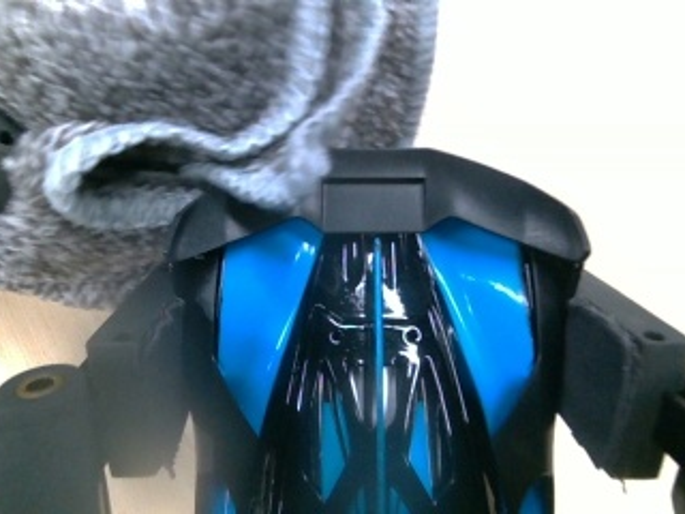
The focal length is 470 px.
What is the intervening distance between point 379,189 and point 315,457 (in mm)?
43

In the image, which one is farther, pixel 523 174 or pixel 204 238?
pixel 523 174

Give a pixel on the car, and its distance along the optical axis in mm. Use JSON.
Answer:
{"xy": [382, 354], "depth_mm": 74}

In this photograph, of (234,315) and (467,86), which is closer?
(234,315)

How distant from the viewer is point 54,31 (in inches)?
2.85

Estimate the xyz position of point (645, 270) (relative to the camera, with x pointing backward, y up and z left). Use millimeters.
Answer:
(-183, -5, -116)

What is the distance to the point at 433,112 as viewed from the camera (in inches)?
8.59

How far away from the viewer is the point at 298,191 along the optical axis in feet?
0.226

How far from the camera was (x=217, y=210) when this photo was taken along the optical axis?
7.3cm

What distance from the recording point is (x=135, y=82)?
79 millimetres

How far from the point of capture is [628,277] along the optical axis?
0.183m

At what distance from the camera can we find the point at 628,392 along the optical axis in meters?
0.065

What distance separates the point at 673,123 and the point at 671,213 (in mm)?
47

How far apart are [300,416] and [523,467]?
35 millimetres

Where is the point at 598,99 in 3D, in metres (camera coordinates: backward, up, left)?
(-0.217, 0.072, -0.117)

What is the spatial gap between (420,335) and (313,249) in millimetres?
22

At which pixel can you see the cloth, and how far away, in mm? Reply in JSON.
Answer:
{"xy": [189, 97], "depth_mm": 85}

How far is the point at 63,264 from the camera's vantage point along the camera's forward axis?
0.337 ft

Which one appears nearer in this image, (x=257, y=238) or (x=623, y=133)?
(x=257, y=238)
